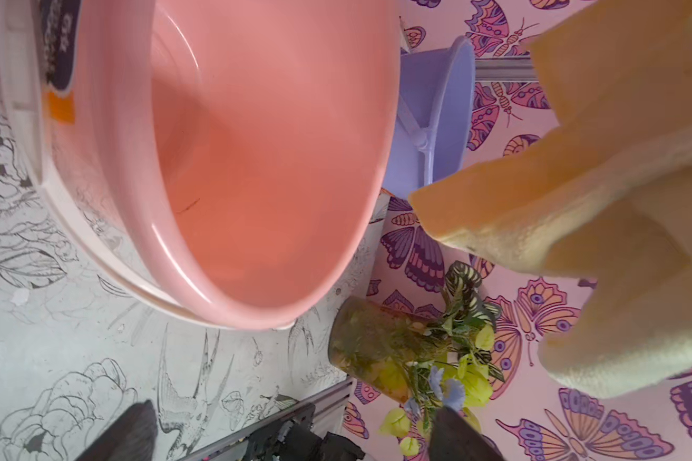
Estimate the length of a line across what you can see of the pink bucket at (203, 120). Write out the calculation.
Actual size ~ 21.2 cm
Edges: (10, 121), (394, 121)
Size in the image = 394 - 10 = 384 px
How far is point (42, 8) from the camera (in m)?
0.139
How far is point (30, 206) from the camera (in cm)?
24.0
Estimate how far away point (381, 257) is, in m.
0.844
